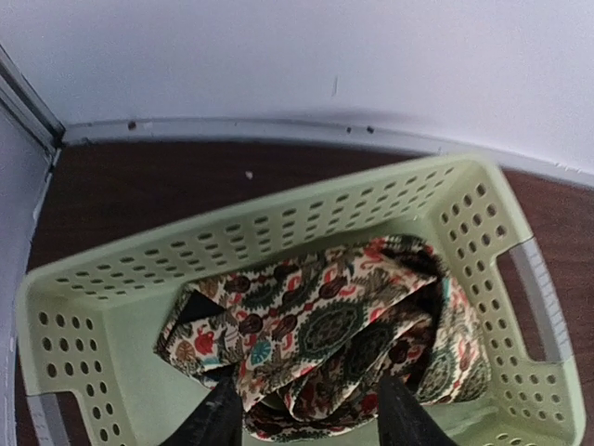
Q: How distant is the basket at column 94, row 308 from the gripper fingertips? Answer in millimeters. No need to be exact. Digits only.
A: 175
